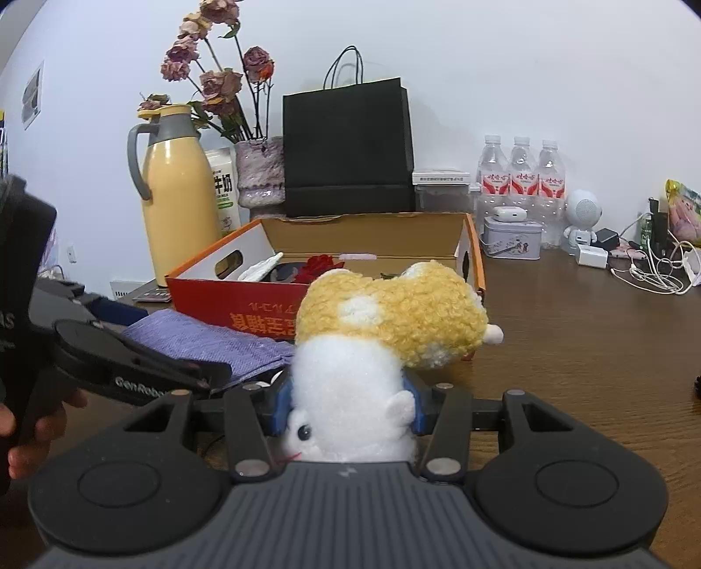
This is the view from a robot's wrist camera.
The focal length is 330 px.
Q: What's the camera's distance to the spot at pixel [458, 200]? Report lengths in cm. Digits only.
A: 52.9
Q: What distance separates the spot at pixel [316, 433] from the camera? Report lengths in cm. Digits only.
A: 10.0
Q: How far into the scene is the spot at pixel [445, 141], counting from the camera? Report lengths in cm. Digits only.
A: 60.5
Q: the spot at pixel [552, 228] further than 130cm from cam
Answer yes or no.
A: no
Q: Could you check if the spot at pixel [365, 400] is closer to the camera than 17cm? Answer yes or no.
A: yes
